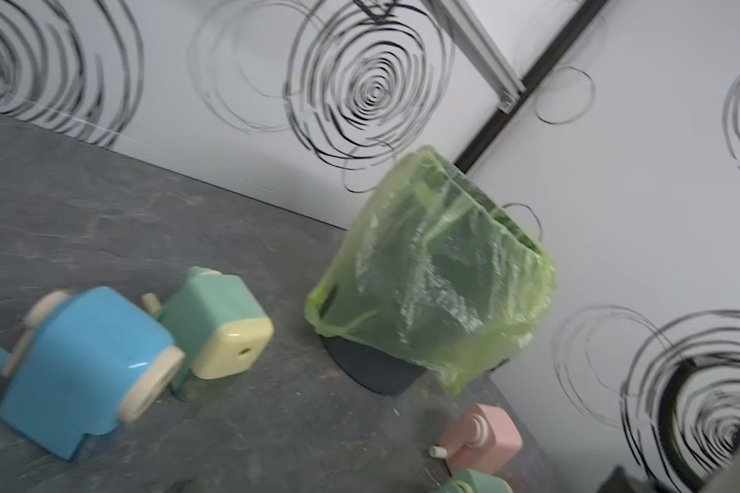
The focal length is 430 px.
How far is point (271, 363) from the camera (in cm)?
44.1
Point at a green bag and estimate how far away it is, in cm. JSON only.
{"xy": [437, 285], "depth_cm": 41.5}
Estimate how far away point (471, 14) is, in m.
0.70
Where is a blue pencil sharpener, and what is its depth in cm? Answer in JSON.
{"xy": [92, 363], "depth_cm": 23.8}
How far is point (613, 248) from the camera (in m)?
0.79
